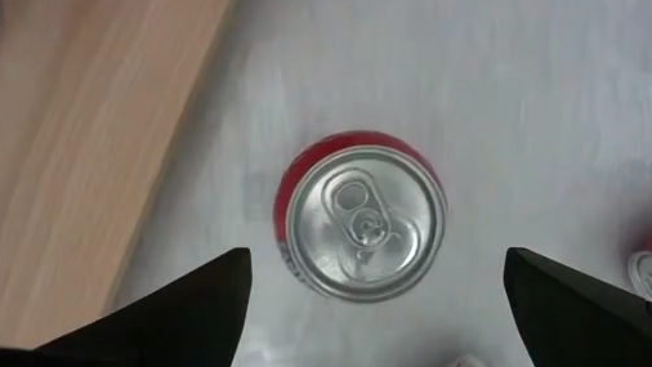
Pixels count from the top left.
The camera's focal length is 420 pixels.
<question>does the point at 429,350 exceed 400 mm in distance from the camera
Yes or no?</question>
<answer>No</answer>
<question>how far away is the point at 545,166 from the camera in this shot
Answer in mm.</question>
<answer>256 mm</answer>
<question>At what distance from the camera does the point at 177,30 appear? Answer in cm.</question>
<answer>20.4 cm</answer>
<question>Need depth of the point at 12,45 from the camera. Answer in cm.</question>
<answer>20.1 cm</answer>
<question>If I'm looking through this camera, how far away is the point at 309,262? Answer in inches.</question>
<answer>5.5 in</answer>
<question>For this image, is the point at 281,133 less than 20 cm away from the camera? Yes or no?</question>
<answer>No</answer>
